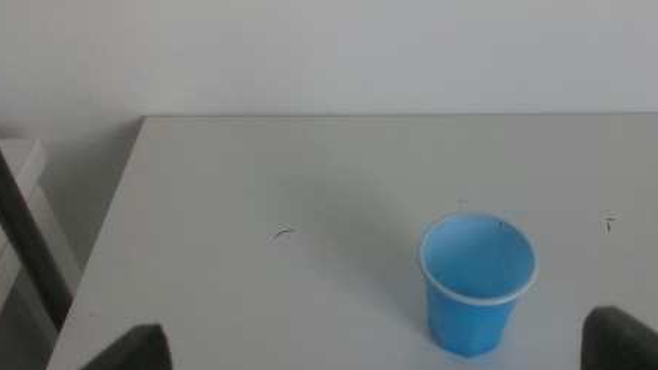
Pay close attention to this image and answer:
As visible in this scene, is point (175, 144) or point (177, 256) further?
point (175, 144)

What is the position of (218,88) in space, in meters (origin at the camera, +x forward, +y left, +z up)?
(0.628, 0.102, 0.090)

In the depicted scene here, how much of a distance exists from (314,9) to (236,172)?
155mm

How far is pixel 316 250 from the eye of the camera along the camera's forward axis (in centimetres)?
51.4

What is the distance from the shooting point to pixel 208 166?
23.48 inches

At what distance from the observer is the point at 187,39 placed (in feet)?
1.96

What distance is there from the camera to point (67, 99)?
64.6 cm

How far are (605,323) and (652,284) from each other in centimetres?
41.5

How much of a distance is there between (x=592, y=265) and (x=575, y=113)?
0.19 metres

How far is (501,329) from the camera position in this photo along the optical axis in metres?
0.42

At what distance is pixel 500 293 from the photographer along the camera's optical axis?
435mm

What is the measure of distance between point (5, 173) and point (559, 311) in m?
0.38

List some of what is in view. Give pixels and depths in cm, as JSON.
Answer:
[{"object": "upright cup", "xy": [477, 283], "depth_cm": 45.4}]

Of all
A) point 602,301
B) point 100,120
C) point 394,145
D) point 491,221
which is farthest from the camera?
point 100,120

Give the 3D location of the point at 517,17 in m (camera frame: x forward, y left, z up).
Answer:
(0.563, -0.160, 0.142)

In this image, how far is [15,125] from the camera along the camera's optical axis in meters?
0.67

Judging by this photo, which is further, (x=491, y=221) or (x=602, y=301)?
(x=602, y=301)

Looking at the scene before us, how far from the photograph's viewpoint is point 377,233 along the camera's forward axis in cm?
52.4
